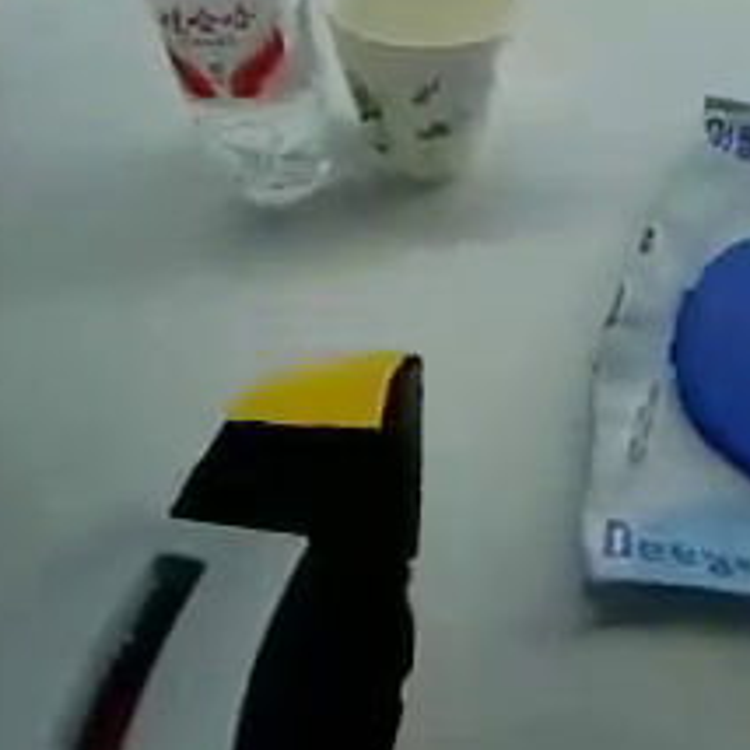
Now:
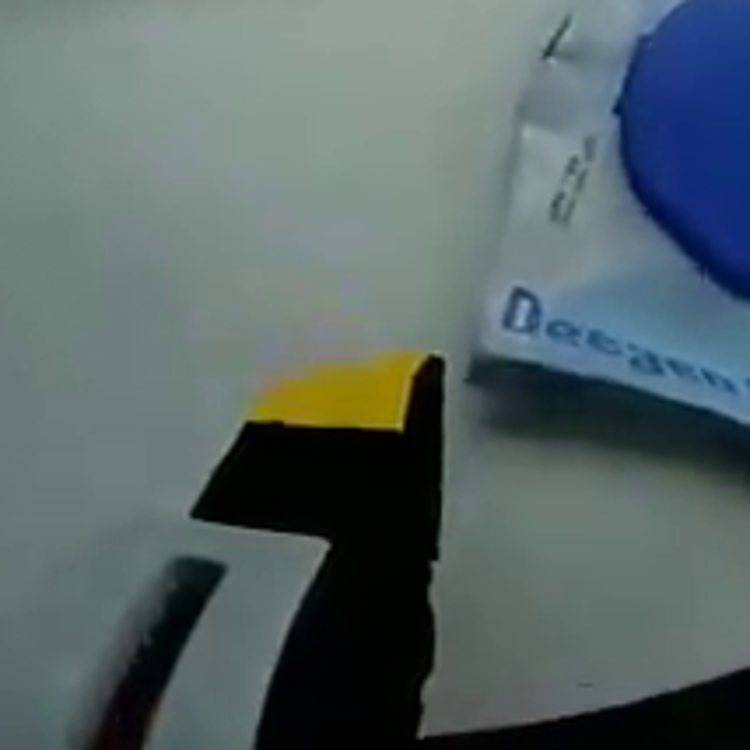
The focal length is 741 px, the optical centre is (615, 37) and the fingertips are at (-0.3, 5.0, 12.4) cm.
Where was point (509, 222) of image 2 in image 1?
[595, 469]
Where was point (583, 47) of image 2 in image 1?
[638, 312]
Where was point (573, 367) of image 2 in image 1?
[664, 579]
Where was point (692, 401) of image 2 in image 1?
out of view
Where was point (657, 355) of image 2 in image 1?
[728, 559]
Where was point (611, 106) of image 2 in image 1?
[667, 356]
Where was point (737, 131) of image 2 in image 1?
out of view
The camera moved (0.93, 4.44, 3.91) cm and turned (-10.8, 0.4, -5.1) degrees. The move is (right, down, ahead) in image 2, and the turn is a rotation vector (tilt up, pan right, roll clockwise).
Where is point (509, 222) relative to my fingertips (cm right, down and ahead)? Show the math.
Match in image 1: (595, 469)
Lens distortion: too large to triangulate
Depth ≈ 18.3 cm
Right of the camera ≈ -2.7 cm
Down from the camera ≈ 4.7 cm
From the fingertips = (right, down, depth) - fingertips = (-2.7, 4.7, 18.3) - (-0.3, 5.0, 12.4) = (-2.4, -0.3, 5.9) cm
Would the fingertips close on that exact spot? no
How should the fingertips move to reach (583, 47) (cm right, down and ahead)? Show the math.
Match in image 1: (638, 312)
Lens distortion: too large to triangulate
Depth ≈ 22.1 cm
Right of the camera = (x - centre x) × depth / focal length = (583 - 615) × 22.1 / 741 = -1.0 cm
Down from the camera = (y - centre y) × depth / focal length = (47 - 37) × 22.1 / 741 = 0.3 cm
From the fingertips = (right, down, depth) - fingertips = (-1.0, 0.3, 22.1) - (-0.3, 5.0, 12.4) = (-0.7, -4.7, 9.7) cm
Would the fingertips close on that exact spot? no
